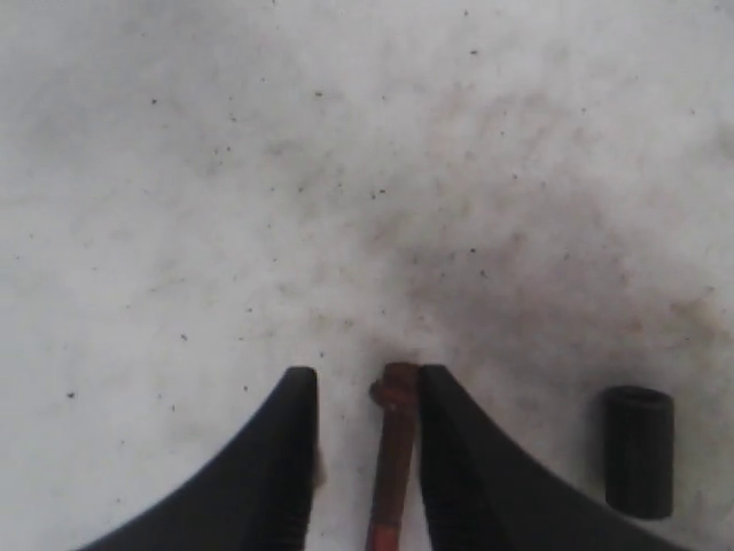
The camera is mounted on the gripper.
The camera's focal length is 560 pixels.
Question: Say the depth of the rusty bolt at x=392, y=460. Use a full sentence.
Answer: From where the picture was taken, the rusty bolt at x=392, y=460 is about 6.6 inches away.

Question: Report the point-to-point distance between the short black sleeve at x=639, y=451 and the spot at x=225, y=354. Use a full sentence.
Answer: Going straight from the short black sleeve at x=639, y=451 to the spot at x=225, y=354 covers 4.9 inches.

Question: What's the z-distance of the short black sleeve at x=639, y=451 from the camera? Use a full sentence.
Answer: The short black sleeve at x=639, y=451 is at a depth of 6.2 inches.

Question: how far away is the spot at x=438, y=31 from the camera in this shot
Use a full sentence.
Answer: Along the camera's viewing axis, the spot at x=438, y=31 is 6.6 inches out.

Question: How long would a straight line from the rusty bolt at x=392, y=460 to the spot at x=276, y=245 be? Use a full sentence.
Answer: A straight line from the rusty bolt at x=392, y=460 to the spot at x=276, y=245 would be 2.9 inches long.

